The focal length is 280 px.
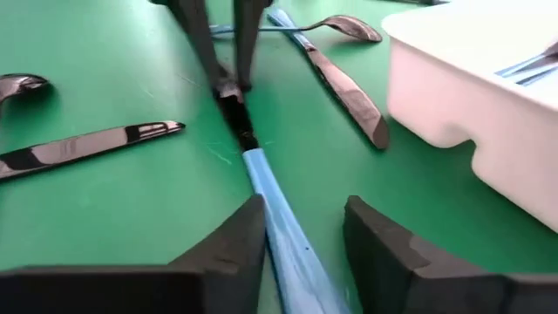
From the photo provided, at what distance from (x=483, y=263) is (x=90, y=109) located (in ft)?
0.61

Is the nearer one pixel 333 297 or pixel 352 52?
pixel 333 297

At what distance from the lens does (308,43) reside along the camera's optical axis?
192mm

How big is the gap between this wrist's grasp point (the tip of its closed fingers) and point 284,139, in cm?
3.8

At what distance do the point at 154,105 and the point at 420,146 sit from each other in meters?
0.14

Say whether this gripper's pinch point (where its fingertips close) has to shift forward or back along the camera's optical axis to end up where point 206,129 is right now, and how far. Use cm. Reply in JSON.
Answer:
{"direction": "forward", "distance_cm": 2.9}

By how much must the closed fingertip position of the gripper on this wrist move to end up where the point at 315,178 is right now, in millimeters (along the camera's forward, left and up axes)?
(10, -5, 10)

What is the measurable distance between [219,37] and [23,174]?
0.15 m

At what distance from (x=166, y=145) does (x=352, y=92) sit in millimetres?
98

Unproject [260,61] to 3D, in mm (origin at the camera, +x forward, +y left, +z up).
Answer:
(181, 12, 62)

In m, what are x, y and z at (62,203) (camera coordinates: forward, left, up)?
(0.108, 0.085, -0.018)

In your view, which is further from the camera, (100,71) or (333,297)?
(100,71)

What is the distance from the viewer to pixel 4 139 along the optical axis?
0.13 metres

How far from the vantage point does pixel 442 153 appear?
12.5 cm

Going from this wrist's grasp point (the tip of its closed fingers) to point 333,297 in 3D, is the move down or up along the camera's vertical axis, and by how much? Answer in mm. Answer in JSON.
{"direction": "down", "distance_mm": 25}

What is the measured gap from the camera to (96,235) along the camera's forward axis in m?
0.10

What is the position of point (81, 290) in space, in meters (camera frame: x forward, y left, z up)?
(0.035, 0.025, -0.016)

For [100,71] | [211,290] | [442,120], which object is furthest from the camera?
[100,71]

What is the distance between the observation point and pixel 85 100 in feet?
0.49

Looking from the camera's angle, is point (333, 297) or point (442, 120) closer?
point (333, 297)

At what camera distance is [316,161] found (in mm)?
125

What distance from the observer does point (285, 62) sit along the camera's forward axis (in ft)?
0.60

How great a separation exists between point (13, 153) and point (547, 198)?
20.3cm

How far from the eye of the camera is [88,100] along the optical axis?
0.495ft

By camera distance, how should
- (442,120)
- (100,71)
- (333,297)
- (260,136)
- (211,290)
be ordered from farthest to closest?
(100,71)
(260,136)
(442,120)
(333,297)
(211,290)

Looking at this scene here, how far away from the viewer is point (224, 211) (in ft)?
0.36

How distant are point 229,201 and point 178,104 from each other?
7.0cm
